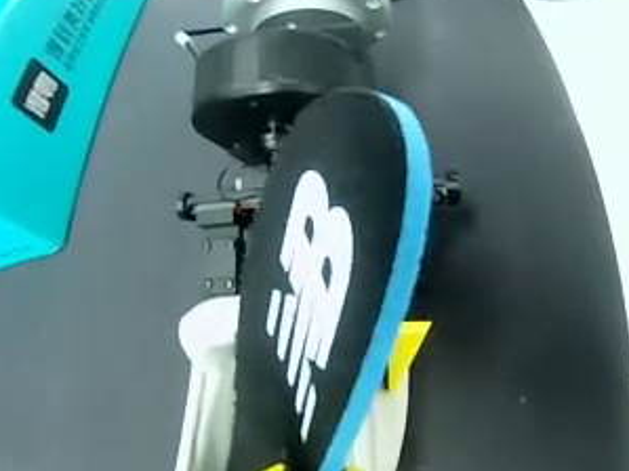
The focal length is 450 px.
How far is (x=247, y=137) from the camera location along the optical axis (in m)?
0.18

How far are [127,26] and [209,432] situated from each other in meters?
0.49

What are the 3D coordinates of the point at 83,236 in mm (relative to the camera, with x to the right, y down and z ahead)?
(-200, -6, 349)

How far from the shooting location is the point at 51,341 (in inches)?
12.49

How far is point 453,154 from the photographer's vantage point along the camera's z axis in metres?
0.27

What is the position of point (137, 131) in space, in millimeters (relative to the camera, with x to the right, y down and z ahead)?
(-160, -101, 379)

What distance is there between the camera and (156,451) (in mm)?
250

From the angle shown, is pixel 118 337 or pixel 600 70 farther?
pixel 600 70

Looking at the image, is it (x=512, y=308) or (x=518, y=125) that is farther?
(x=518, y=125)

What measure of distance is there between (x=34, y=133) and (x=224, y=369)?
29.7cm

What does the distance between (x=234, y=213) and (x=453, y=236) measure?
0.12m

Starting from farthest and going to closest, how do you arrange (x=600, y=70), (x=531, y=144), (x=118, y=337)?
(x=600, y=70), (x=118, y=337), (x=531, y=144)

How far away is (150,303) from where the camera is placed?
11.67 inches

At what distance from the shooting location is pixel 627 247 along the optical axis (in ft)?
2.66

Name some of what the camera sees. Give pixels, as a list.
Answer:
- thin black-and-blue insole (320, 301)

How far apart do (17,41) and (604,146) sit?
49.87 inches

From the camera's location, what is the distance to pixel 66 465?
26.7 cm

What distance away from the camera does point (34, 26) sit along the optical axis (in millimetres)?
321
